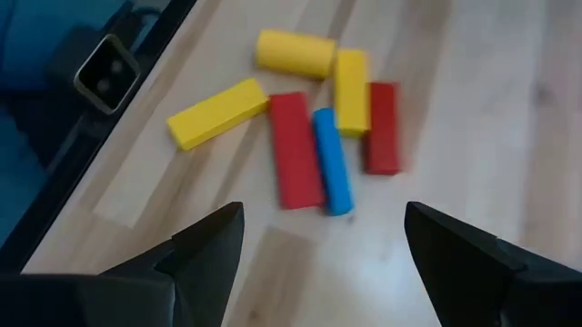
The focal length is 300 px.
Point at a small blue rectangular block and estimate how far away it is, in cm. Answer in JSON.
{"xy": [340, 203], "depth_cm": 19.7}
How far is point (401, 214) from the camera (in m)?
0.219
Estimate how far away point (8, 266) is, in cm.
19.1
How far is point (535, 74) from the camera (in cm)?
26.7
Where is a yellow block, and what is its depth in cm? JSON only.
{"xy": [215, 114], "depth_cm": 22.2}
